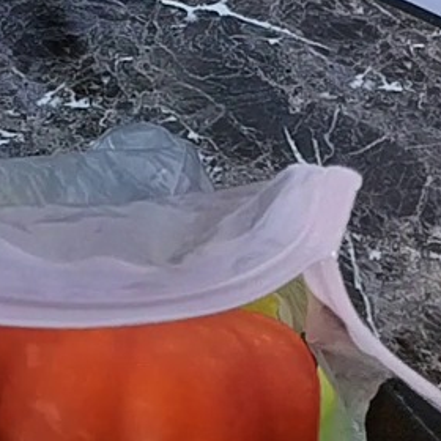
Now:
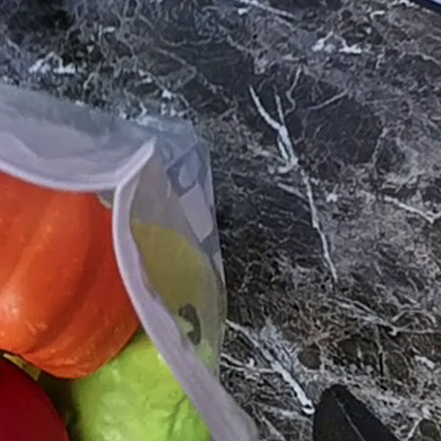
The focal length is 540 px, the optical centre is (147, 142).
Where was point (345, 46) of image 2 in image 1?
[385, 83]
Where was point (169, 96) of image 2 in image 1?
[195, 138]
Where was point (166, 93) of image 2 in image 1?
[192, 135]
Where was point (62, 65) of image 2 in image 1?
[74, 98]
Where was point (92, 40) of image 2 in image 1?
[107, 70]
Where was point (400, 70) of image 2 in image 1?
out of view
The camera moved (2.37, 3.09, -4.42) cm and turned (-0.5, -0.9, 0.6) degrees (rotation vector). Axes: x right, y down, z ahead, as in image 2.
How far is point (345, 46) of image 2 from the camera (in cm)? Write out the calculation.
In image 1: (385, 83)
Lens distortion: too large to triangulate
Depth: about 44.2 cm
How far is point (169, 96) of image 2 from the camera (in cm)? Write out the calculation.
In image 1: (195, 138)
Lens distortion: small
With the camera's turn undone = (195, 138) rotated by (0.5, 0.9, -0.6) degrees = (203, 133)
Parallax in y = 133 - 96 = 37 px
Pixels from centre = 133 - 142 = -9 px
Depth = (focal length * move down - pixels from centre * move ahead) / parallax = (540 * 3.09 - (-9) * (-4.42)) / 37 = (1668.6 - 39.78) / 37 = 1628.82 / 37 = 44.0 cm
